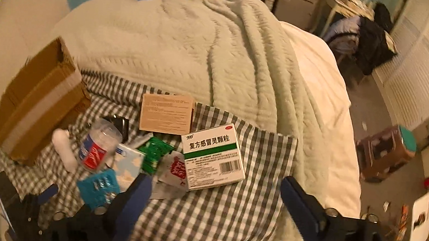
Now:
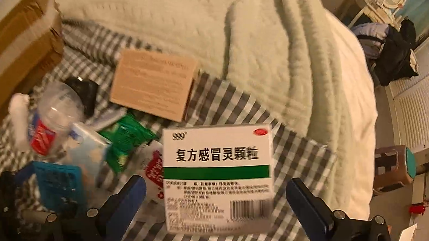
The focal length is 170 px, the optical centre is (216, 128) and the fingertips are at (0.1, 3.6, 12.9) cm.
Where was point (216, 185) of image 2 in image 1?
[211, 157]
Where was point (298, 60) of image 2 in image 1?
[262, 81]
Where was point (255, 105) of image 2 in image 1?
[234, 118]
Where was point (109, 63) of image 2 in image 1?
[132, 104]
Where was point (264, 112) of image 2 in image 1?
[241, 121]
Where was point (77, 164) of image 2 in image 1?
[122, 170]
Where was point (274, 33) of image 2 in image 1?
[242, 64]
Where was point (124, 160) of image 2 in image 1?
[155, 164]
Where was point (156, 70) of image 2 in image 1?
[168, 106]
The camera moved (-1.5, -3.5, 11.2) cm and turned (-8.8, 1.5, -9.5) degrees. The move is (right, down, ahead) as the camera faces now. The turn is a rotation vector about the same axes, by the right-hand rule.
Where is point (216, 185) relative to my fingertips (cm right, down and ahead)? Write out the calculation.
Same point in image 1: (211, 157)
Lens distortion: small
Corrected for the turn = (211, 157) rotated by (8.8, -1.5, 9.5) degrees = (204, 129)
Shift in y = 129 − 185 = -56 px
Pixels from centre = 129 − 128 = 1 px
Depth = (focal length × move down − pixels from centre × move ahead) ÷ shift = (170 × (-3.5) − 1 × 11.2) ÷ (-56) = (-595 − 11.2) ÷ (-56) = -606.2 ÷ (-56) = 10.8 cm
Right of the camera ≈ 0.0 cm
Down from the camera ≈ 3.8 cm
Offset = (right, down, depth) − fingertips = (0.0, 3.8, 10.8) − (0.1, 3.6, 12.9) = (-0.1, 0.2, -2.1) cm
Would closing now pinch that exact spot? yes
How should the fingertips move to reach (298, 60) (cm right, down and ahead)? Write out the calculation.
Same point in image 1: (262, 81)
Lens distortion: too large to triangulate
Estimated depth ≈ 22.5 cm
Right of the camera ≈ 12.7 cm
Down from the camera ≈ -10.5 cm
Offset = (right, down, depth) − fingertips = (12.7, -10.5, 22.5) − (0.1, 3.6, 12.9) = (12.6, -14.1, 9.6) cm
Would closing now pinch that exact spot? no
